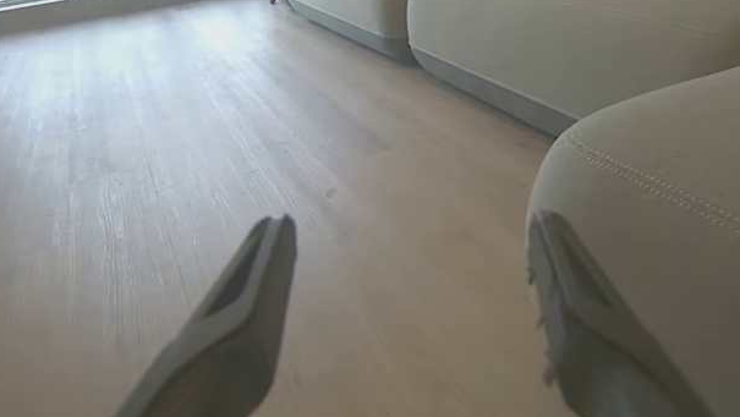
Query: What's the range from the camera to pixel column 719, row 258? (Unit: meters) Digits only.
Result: 0.44
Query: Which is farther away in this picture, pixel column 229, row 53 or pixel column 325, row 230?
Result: pixel column 229, row 53
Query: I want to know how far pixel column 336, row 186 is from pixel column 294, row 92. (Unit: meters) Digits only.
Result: 0.64
